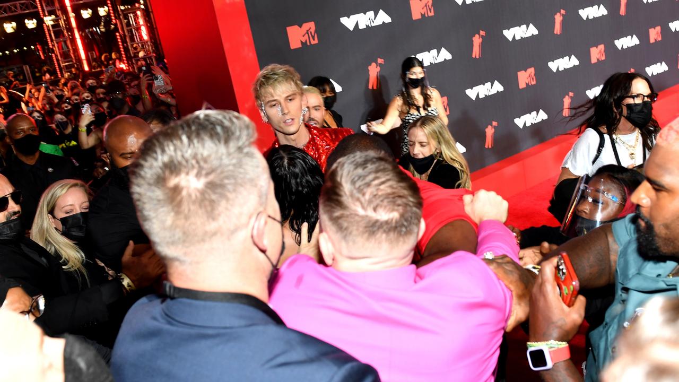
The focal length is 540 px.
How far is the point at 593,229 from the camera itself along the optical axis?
1887 mm

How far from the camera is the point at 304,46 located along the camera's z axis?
4.87 meters

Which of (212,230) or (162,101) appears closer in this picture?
(212,230)

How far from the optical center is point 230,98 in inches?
177

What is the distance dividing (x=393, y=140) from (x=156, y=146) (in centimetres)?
459

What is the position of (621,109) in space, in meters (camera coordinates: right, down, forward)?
(1.82, -0.53, 3.46)

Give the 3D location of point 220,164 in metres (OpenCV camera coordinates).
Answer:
(-0.24, -0.05, 1.09)

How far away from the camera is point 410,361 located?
1.24 metres

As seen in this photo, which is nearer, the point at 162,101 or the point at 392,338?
the point at 392,338

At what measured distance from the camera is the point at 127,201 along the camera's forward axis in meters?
2.79

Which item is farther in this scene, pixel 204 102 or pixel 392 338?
pixel 204 102

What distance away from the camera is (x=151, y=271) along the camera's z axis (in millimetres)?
2604

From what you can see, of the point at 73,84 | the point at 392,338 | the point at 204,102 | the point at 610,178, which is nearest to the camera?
the point at 392,338

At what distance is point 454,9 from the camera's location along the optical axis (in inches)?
234

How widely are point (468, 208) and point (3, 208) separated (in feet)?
6.53

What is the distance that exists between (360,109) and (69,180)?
10.1ft

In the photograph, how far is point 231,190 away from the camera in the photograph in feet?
3.59

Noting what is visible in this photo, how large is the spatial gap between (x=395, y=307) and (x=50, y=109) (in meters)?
15.2

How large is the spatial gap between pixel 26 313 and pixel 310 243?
985 mm

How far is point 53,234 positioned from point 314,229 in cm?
149

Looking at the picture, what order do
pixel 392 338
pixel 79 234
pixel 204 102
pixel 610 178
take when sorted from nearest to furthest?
1. pixel 392 338
2. pixel 610 178
3. pixel 79 234
4. pixel 204 102

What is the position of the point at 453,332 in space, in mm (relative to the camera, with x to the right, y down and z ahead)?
(267, 333, 1259)

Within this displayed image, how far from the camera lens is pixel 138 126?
2971 mm
